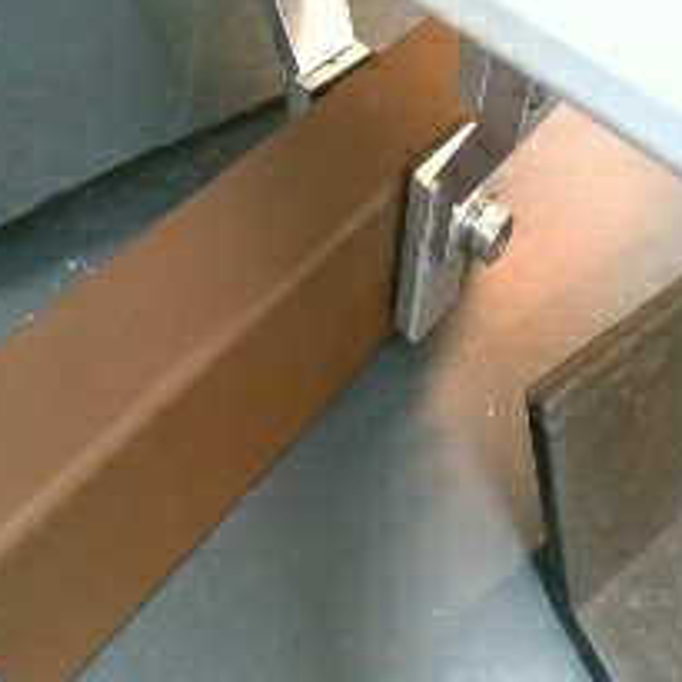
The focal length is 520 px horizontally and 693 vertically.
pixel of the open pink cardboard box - can't see any open pink cardboard box
